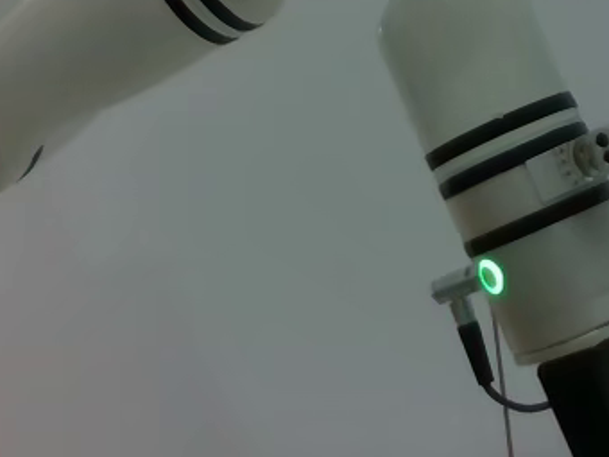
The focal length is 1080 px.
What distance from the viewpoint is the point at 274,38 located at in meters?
0.808

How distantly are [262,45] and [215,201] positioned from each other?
4.83 inches

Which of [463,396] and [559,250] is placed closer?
[559,250]

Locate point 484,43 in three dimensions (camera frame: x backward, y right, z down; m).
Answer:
(-0.405, 0.068, -0.070)

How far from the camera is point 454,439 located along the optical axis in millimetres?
849

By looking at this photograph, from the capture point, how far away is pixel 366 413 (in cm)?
84.9

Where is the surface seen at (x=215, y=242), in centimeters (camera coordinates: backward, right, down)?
(-83.5, -6.7, 1.1)

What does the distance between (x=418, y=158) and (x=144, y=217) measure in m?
0.212

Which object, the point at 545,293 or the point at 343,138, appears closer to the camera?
the point at 545,293

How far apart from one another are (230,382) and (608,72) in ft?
1.225

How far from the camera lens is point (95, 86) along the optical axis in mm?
423

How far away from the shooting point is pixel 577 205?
0.401m

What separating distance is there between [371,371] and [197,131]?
0.228m

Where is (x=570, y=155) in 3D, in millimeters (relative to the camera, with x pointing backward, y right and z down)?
(-402, 100, -28)

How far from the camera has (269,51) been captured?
0.810 m

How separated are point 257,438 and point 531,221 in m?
0.496

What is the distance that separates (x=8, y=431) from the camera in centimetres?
86.2

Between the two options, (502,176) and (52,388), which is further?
(52,388)

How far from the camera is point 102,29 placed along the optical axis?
409mm

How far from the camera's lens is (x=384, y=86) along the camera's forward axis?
0.811 metres

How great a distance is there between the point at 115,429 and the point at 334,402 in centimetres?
16.8
